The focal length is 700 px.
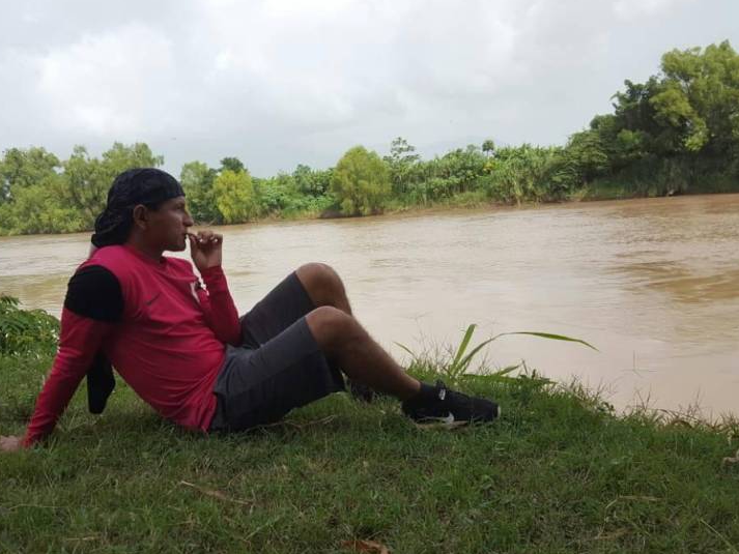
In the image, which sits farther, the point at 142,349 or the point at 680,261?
the point at 680,261

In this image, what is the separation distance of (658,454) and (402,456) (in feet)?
2.75

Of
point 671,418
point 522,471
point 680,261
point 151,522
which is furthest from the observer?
point 680,261

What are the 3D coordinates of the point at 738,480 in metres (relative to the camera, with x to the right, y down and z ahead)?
(1.12, 0.62, 2.23)

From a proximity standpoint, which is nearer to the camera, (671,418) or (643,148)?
(671,418)

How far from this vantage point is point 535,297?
795cm

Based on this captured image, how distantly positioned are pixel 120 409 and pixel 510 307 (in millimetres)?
5185

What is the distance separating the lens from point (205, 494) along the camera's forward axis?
6.78 ft

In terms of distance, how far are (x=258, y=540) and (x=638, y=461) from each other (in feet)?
4.14

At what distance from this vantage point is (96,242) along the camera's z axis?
8.15 feet

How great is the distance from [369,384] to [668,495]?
39.4 inches

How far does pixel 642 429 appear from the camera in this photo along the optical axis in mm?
2705

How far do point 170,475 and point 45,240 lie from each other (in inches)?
1361

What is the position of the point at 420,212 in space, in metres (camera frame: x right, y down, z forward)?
(2.46, -3.16, 34.63)

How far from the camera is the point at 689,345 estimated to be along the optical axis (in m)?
5.37

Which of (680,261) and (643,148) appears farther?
(643,148)

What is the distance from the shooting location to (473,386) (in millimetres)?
3436

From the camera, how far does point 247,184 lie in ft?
125

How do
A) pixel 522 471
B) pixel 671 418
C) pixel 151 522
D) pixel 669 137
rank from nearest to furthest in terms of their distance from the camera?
pixel 151 522, pixel 522 471, pixel 671 418, pixel 669 137

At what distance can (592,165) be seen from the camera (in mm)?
30777

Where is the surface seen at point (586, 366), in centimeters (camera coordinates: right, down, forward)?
(148, 61, 493)

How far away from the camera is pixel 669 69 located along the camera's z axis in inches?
1093

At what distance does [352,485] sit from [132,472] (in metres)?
0.74
